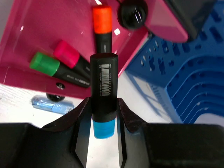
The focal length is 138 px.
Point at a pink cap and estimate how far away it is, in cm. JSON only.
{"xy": [66, 53], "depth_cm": 19.7}
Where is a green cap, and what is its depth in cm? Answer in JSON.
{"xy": [44, 64], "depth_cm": 19.1}
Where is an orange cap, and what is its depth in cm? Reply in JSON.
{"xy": [102, 19], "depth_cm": 18.8}
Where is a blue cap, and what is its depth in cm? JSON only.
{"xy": [104, 129], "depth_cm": 14.7}
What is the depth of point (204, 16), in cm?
15.2
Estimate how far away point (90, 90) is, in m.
0.255
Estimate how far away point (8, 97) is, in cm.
23.3
